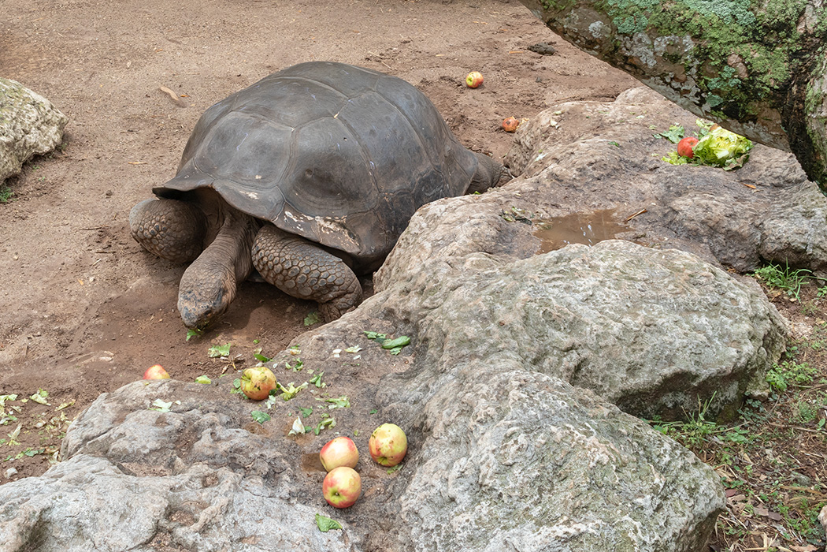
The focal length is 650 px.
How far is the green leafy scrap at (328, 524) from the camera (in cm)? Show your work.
Edge pixels: (315, 520), (342, 528)
True size ≈ 8.6 cm
Apparent size = √((342 - 315)² + (528 - 520)²) = 28 px
Distance = focal length × true size / apparent size = 650 × 8.6 / 28 = 199.6 cm
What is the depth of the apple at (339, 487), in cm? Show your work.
Edge pixels: (341, 466), (341, 508)
True size ≈ 13.1 cm
Apparent size = 508 - 466 = 42 px
Distance = focal length × true size / apparent size = 650 × 13.1 / 42 = 202.7 cm
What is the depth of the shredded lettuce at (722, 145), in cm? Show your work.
Edge pixels: (699, 140), (746, 160)
True size ≈ 33.4 cm
Apparent size = √((746 - 699)² + (160 - 140)²) = 51 px
Distance = focal length × true size / apparent size = 650 × 33.4 / 51 = 425.7 cm
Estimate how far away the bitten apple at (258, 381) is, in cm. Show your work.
Edge pixels: (240, 383), (276, 383)
True size ≈ 14.1 cm
Apparent size = 276 - 240 = 36 px
Distance = focal length × true size / apparent size = 650 × 14.1 / 36 = 254.6 cm
